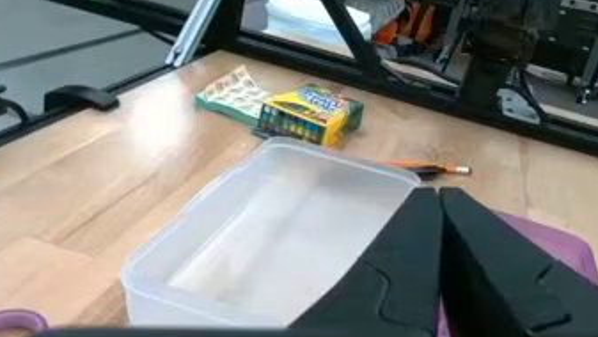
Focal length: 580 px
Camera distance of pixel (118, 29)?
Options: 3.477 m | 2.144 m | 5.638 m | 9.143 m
3.477 m
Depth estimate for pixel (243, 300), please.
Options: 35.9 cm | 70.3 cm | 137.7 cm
35.9 cm
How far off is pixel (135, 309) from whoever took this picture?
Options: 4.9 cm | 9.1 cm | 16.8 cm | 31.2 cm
31.2 cm
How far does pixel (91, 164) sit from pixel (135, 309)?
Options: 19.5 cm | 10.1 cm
19.5 cm
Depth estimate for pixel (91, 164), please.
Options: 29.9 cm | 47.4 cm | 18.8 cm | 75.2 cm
47.4 cm
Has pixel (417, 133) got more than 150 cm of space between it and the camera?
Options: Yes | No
No
